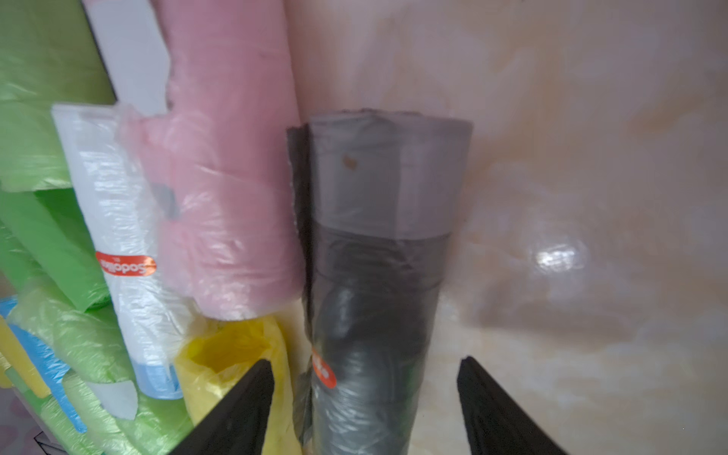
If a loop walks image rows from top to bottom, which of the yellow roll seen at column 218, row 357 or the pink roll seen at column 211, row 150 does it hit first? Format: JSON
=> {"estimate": "the pink roll"}
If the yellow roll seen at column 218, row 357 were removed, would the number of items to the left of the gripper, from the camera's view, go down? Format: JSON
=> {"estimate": "yes"}
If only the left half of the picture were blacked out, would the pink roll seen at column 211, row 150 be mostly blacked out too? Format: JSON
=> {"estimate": "yes"}
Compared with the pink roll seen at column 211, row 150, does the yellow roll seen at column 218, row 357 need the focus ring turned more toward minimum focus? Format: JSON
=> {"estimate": "no"}
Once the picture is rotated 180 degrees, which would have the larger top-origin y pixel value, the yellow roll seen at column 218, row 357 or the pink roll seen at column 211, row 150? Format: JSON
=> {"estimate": "the pink roll"}
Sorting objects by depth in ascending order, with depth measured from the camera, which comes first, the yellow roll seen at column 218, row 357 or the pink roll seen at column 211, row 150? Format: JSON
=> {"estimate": "the pink roll"}
